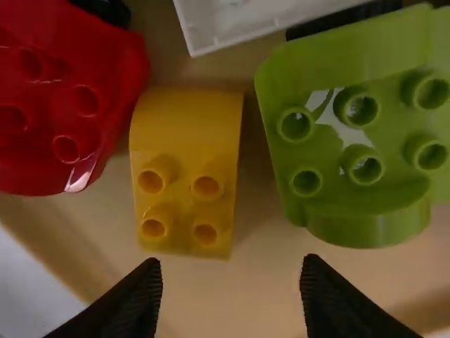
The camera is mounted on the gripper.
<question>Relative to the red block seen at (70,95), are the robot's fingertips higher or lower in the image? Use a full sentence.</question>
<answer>The robot's fingertips are lower in the image.</answer>
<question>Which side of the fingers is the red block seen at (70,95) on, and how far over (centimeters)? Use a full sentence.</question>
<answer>In the left-right direction, the red block seen at (70,95) is displaced from the claw by 4 cm to the left.</answer>
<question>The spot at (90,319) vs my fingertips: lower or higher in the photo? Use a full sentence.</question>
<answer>The spot at (90,319) is lower in the photo.</answer>
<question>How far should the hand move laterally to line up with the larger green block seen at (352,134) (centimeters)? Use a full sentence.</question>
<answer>The left/right gap between the gripper fingers and the larger green block seen at (352,134) measures 3 cm to the right.</answer>
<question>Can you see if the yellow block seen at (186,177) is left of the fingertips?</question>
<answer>yep</answer>
